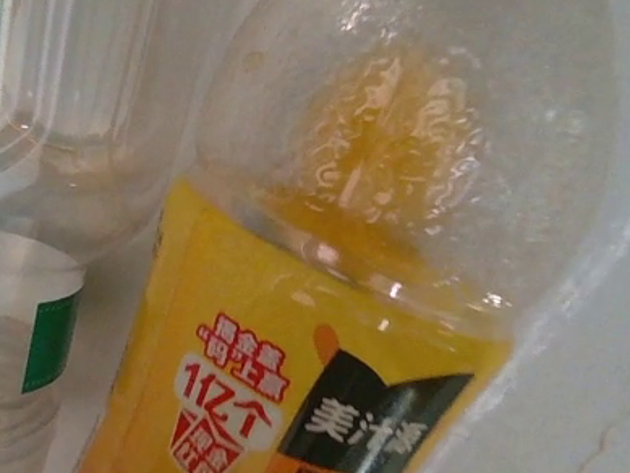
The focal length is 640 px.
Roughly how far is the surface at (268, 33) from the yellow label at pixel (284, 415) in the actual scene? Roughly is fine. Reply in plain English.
~7 cm

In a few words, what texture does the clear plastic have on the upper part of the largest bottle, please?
Bumpy, like orange pulp

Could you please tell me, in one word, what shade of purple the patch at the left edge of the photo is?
Green

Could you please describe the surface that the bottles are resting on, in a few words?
A plain, whitish surface

